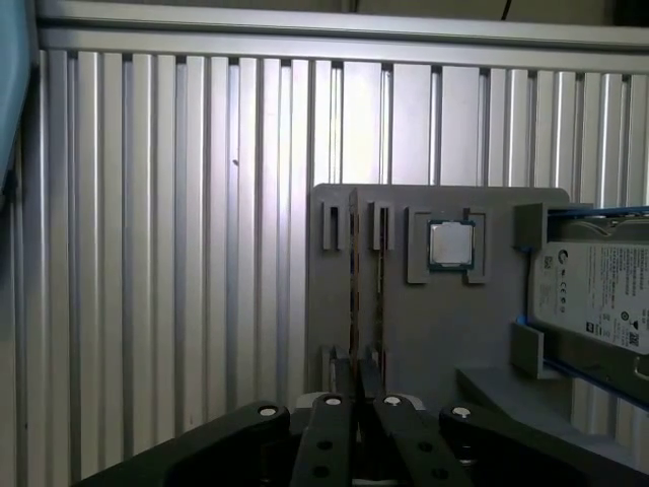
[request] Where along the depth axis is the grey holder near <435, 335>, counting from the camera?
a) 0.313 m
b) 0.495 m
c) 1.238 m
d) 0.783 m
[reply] a
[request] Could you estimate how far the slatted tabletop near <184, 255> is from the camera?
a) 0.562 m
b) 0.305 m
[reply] b
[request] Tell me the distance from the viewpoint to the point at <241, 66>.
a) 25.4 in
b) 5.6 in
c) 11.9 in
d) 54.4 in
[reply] c
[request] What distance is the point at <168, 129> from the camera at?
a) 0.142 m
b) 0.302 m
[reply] b
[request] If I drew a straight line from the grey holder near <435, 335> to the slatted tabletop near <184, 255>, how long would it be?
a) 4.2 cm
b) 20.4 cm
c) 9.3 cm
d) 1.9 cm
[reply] b
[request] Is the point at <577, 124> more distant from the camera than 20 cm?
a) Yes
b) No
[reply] a
